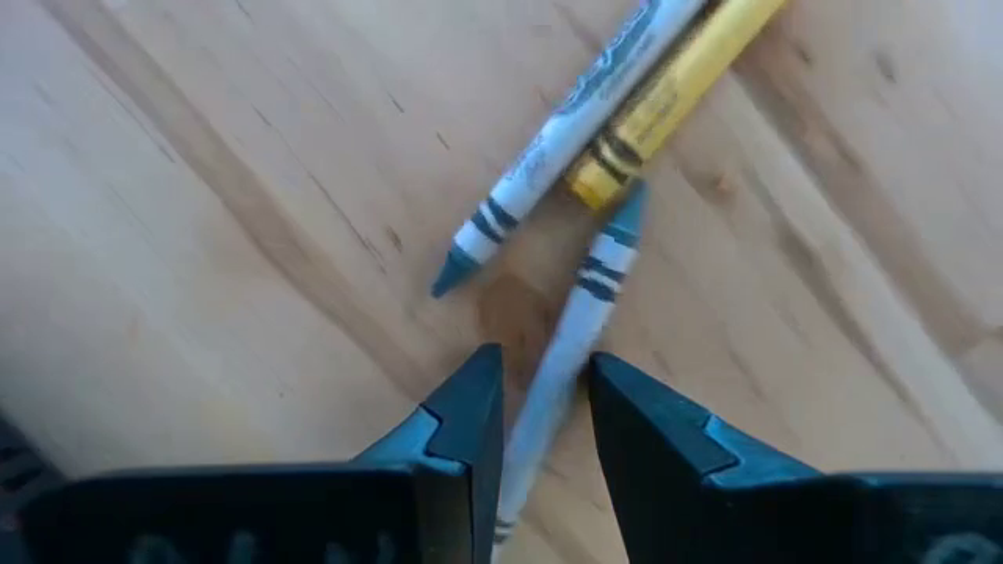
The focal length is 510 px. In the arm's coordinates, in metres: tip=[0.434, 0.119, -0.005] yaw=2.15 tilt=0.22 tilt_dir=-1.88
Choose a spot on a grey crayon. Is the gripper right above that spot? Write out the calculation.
Grey crayon: at (588, 298)
Going straight down, the gripper lands at: (560, 369)
Error right in the image ≈ 0.005 m
Error up in the image ≈ 0.017 m
Image right, in the arm's axes = (cos(yaw), sin(yaw)) = (cos(2.15), sin(2.15)) = (-0.547, 0.837)
Image up, in the arm's axes = (-sin(yaw), cos(yaw)) = (-0.837, -0.547)
Move = error right × image right + error up × image up = 0.005 × (-0.547, 0.837) + 0.017 × (-0.837, -0.547) = (-0.017, -0.005) m
Goal = tip + move = (0.434, 0.119) + (-0.017, -0.005) = (0.417, 0.114) m
Distance to move = √((-0.017)² + (-0.005)²) = 0.018 m
Lined up (within 0.02 m)? 0.018 < 0.02, so yes
